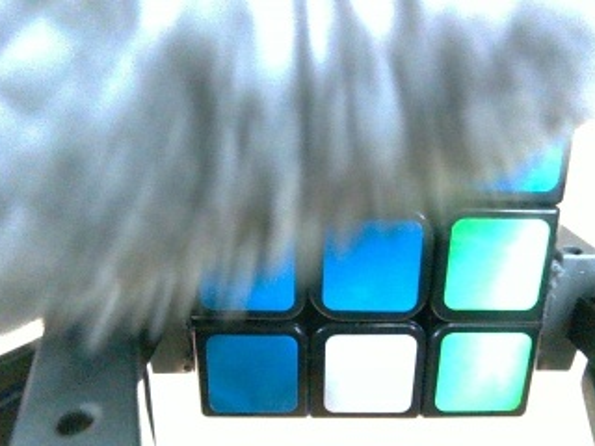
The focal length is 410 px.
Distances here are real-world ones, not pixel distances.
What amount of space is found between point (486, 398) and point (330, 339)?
0.038 metres

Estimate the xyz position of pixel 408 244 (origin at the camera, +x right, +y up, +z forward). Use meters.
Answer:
(0.020, -0.004, 0.073)

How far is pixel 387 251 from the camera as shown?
74 millimetres

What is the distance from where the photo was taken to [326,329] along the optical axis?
0.263ft

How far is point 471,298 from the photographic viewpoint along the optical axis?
0.076 metres

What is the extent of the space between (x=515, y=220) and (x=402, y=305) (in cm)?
2.6

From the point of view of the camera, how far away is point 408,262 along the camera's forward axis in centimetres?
7.5

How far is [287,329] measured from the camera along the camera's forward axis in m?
0.080

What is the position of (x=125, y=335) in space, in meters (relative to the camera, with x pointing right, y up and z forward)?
(-0.028, -0.018, 0.067)

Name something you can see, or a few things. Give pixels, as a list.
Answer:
- grey fuzzy cloth [209,140]

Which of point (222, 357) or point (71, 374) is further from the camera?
point (222, 357)

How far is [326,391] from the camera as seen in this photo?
0.281 feet

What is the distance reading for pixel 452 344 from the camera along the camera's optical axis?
8.0cm

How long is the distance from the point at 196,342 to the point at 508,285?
62mm

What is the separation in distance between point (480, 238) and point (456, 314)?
1.7 centimetres

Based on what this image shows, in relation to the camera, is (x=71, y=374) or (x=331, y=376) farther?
(x=331, y=376)

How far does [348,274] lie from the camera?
0.252 ft
